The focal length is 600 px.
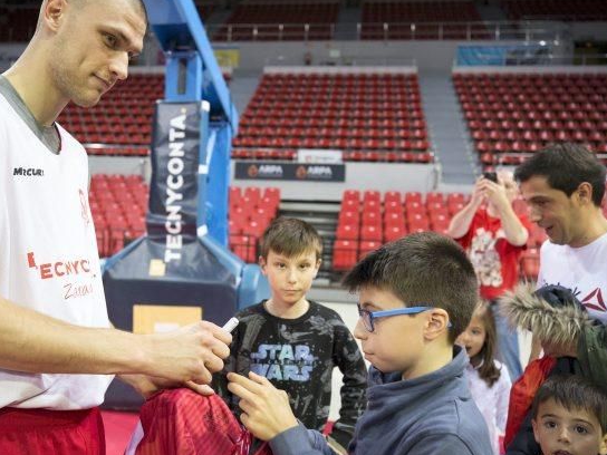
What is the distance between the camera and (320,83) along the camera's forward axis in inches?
685

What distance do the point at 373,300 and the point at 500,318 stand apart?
7.84 feet

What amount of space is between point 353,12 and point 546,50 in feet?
26.1

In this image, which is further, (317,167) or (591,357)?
(317,167)

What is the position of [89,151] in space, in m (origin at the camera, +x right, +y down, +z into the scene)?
(-5.12, -1.83, 14.00)

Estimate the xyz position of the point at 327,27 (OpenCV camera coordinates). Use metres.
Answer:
(0.81, -6.86, 20.48)

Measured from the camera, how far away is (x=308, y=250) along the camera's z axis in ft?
8.54

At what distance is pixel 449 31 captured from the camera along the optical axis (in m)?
19.5

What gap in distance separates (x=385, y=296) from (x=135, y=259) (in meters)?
2.88

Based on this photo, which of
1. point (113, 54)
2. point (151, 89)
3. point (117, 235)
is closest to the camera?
point (113, 54)

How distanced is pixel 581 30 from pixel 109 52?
21.9 m

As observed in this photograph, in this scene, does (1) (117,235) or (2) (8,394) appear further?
(1) (117,235)

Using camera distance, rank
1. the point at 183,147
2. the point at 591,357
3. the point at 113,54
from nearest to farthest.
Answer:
the point at 113,54 < the point at 591,357 < the point at 183,147

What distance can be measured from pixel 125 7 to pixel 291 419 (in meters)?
0.98

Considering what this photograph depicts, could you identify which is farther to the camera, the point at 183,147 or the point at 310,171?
the point at 310,171

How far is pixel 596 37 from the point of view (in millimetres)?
19962

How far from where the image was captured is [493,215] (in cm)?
417

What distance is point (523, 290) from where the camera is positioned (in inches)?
79.9

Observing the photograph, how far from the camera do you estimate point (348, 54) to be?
61.6 ft

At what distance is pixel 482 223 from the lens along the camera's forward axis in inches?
163

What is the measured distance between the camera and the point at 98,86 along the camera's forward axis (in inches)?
50.8

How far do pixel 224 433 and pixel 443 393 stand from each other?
49cm

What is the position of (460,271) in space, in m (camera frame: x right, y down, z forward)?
(0.37, 0.10, 1.45)
